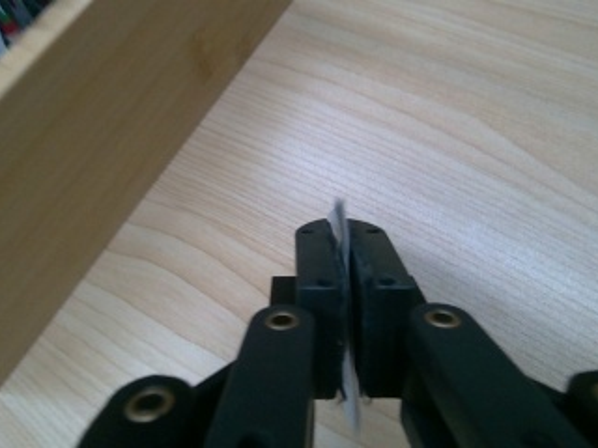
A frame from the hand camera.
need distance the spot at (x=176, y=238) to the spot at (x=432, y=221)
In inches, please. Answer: 4.2 in.
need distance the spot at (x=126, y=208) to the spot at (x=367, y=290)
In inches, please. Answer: 5.3 in.
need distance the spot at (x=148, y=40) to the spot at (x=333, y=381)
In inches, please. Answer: 5.4 in.
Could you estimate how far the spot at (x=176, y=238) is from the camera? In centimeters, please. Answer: 17.4 cm.
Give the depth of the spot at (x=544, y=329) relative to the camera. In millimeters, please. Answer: 136 mm.
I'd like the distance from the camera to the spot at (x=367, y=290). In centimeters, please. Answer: 7.8 cm.
